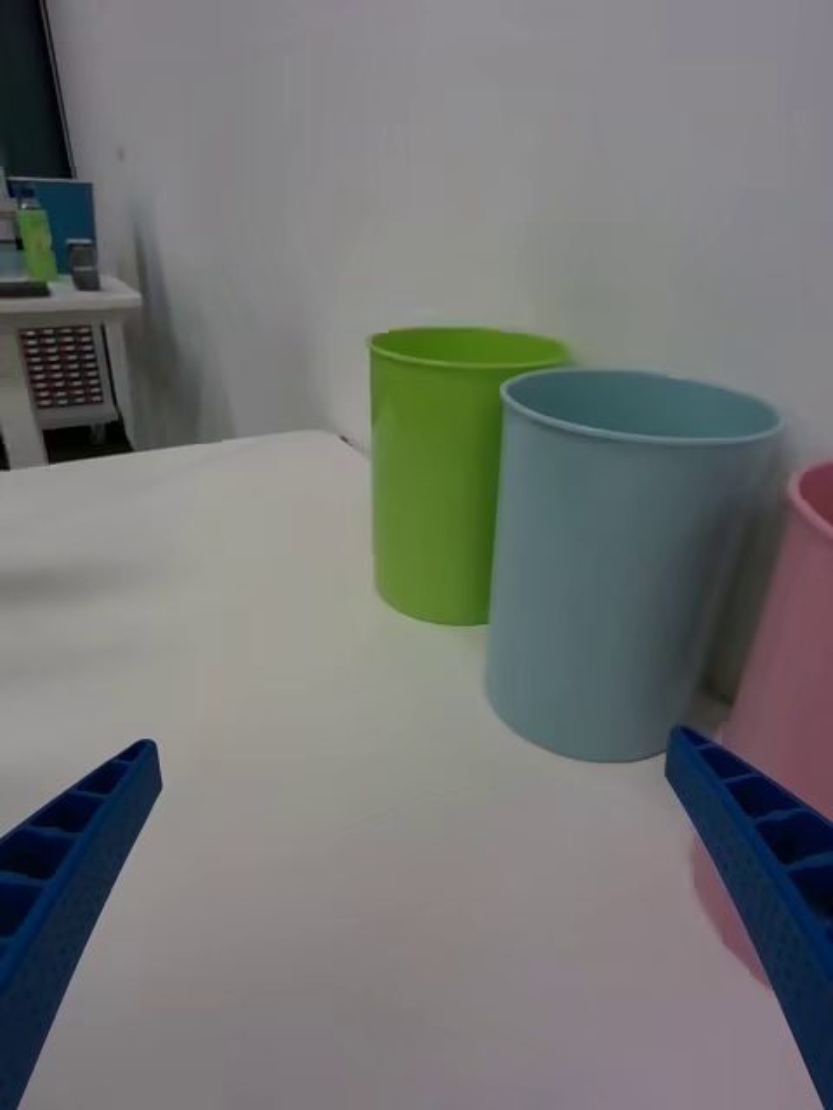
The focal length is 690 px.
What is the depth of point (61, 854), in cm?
10.7
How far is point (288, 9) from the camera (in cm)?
89.4
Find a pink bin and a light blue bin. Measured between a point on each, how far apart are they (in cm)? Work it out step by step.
Pink bin: at (781, 694), depth ≈ 28.8 cm
Light blue bin: at (616, 574), depth ≈ 38.4 cm
Gap across the image ≈ 6.5 cm
Depth gap = 38.4 - 28.8 = 9.6 cm
Distance = √(gap across the image² + depth gap²) = √(6.5² + 9.6²) = 11.6 cm
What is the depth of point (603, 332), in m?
0.54
